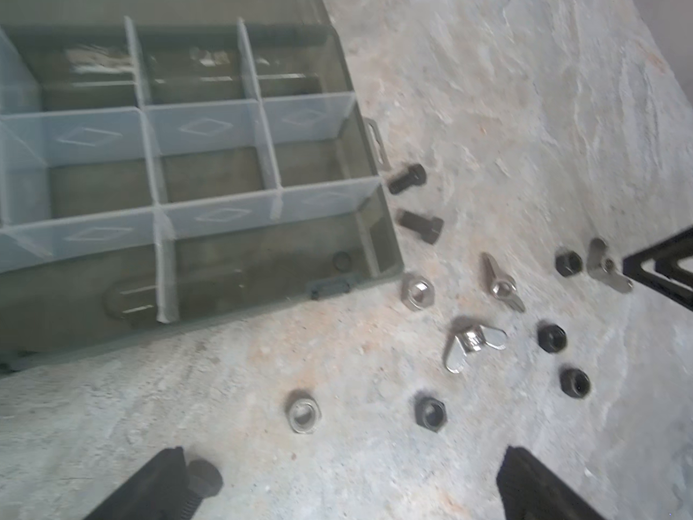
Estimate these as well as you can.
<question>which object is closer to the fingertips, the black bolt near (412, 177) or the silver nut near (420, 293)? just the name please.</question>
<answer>the silver nut</answer>
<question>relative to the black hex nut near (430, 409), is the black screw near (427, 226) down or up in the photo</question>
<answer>up</answer>
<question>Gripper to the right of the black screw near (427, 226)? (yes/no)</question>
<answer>no</answer>
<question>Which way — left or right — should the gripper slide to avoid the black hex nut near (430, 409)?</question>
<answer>left</answer>
